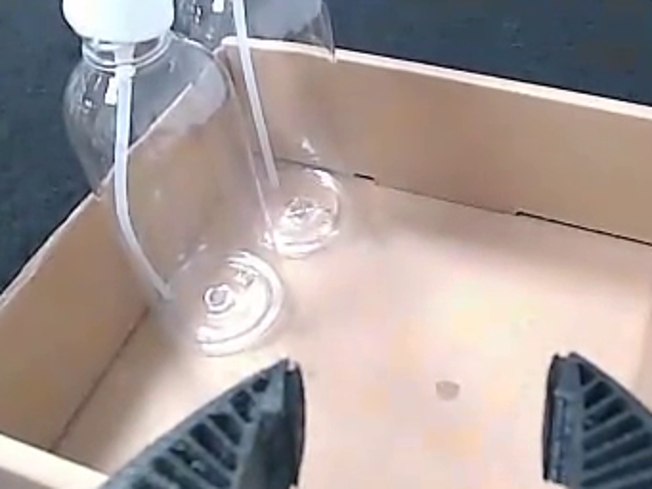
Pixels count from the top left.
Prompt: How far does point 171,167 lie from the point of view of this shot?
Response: 208 mm.

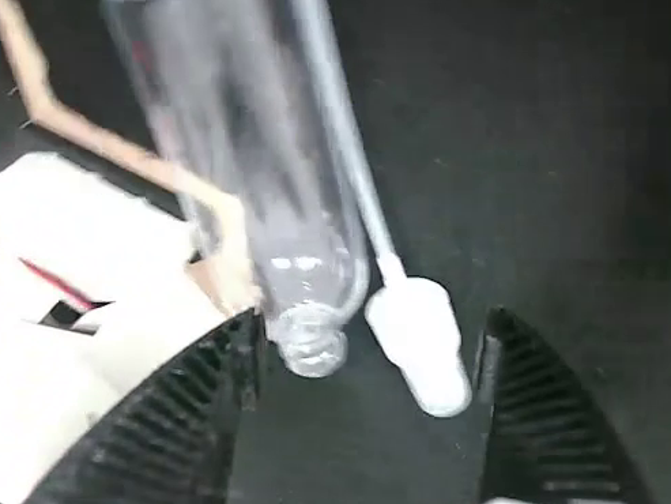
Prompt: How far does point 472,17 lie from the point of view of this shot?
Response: 148 mm.

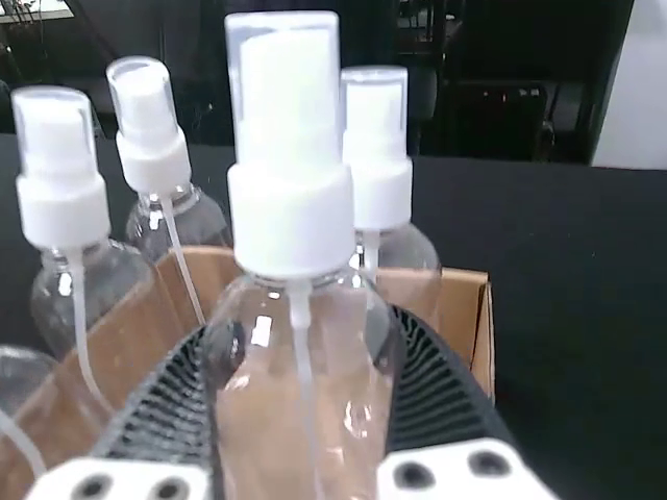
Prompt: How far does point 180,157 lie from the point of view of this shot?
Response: 157 mm.

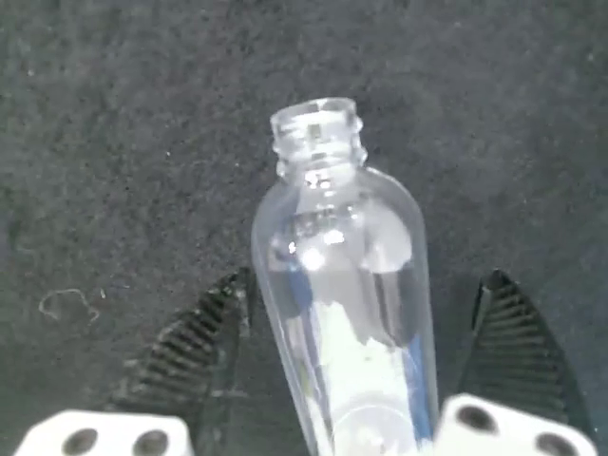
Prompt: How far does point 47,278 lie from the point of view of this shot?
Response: 127 mm.

